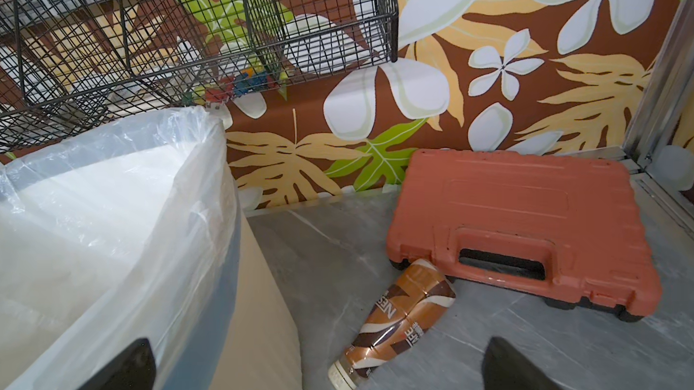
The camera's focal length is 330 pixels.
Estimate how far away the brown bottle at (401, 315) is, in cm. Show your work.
Actual span ~ 16.4 cm
Endpoints: (335, 387), (441, 273)
Span in the image = sqrt((441 - 335)**2 + (387 - 273)**2) = 156 px
Depth = focal length * actual span / span in the image = 330 * 16.4 / 156 = 34.7 cm
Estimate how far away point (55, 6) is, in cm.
38.1
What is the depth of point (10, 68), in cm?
46.5
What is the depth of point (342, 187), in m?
0.598
